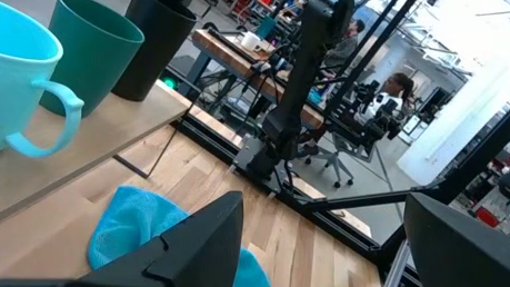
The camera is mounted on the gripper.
Q1. What would it take, sideways and vertically, for the arm to point at the black cup @ (166, 22) in cm? Reply in plain English.
A1. Lining the jaws up with the black cup @ (166, 22) requires a translation of 16.6 cm to the left and 4.9 cm up.

Q2. In camera terms, does the TCP go up or down to point at the teal cloth @ (141, 215)? Reply in plain English.
A2. For the fingers to point right at the teal cloth @ (141, 215), the wrist-cam view says move down.

Q3. How far is the dark green cup @ (101, 39) beyond where the jaws currently end, along the gripper axis in cm? Reply in plain English.
A3. The remaining forward travel before the fingers are even with the dark green cup @ (101, 39) is 23.3 cm.

Q4. sideways move needed to align with the teal cloth @ (141, 215) in cm? Reply in plain English.
A4. The left-right offset of the teal cloth @ (141, 215) with respect to the end effector is 22.0 cm to the left.

Q5. Please give the horizontal and the vertical move that line up the jaws with the dark green cup @ (101, 39). [cm] Reply in plain English.
A5. To center the dark green cup @ (101, 39) on the tool axis, the gripper moves 18.5 cm to the left and 3.7 cm up.

Q6. distance from camera to the handle in cm? Reply in plain English.
A6. The camera is separated from the handle by 25.9 cm.

